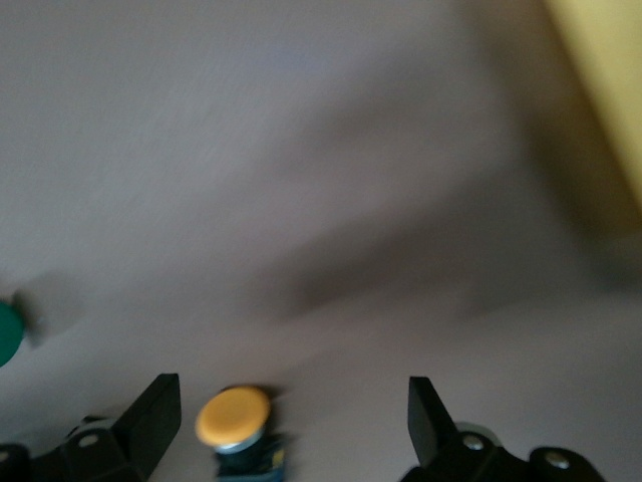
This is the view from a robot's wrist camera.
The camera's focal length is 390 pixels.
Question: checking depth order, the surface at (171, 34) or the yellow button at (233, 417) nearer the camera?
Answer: the surface at (171, 34)

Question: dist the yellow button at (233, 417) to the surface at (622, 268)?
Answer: about 228 mm

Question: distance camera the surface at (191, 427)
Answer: about 258 mm

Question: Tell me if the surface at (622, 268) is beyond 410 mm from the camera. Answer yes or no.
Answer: no

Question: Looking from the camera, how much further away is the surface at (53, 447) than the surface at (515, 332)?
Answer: about 55 mm

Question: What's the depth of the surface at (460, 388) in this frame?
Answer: about 232 mm

